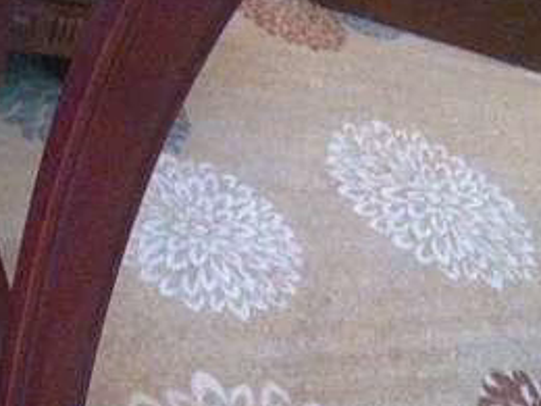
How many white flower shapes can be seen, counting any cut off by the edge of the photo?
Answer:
Three white flower shapes.
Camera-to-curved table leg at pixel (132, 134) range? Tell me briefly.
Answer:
About 0.51m.
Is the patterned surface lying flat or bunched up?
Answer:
The patterned surface is lying flat.
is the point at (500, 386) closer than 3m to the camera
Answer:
yes
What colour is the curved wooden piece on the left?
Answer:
The curved wooden piece is dark reddish brown.
